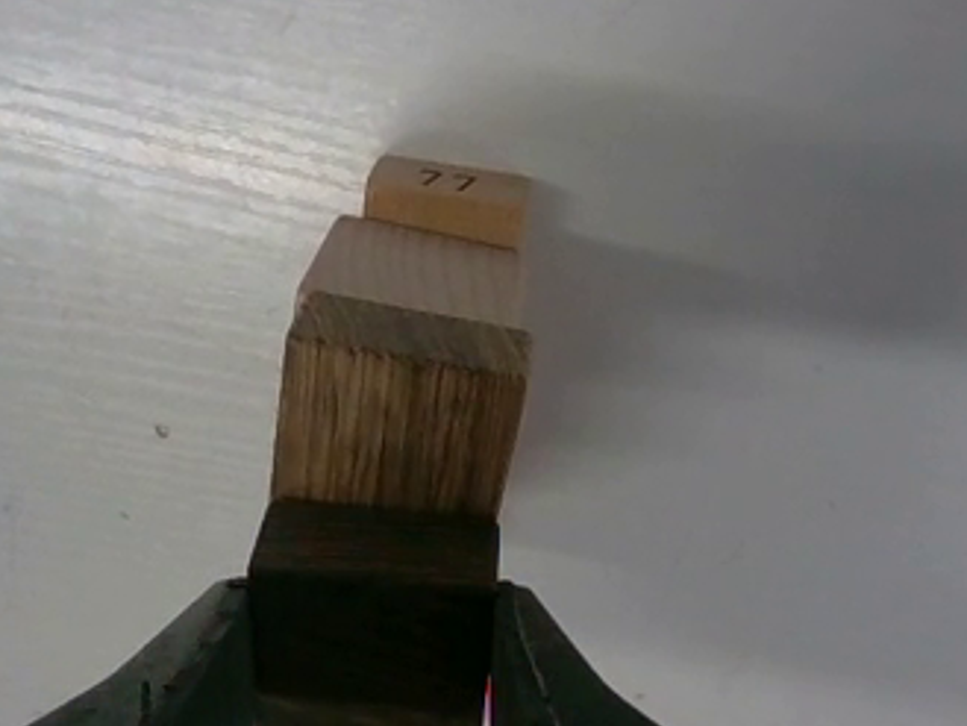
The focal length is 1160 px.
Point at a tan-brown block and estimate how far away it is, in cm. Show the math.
Pixel: (433, 195)
Edges: (369, 188), (526, 214)
Size in the image = sqrt((526 - 369)**2 + (214 - 188)**2) = 159 px
True size ~ 2.4 cm
Depth = focal length * true size / size in the image = 1160 * 2.4 / 159 = 17.5 cm
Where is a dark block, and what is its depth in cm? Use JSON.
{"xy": [368, 598], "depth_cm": 13.9}
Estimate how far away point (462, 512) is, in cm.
14.7
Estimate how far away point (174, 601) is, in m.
0.240
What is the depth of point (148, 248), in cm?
19.9
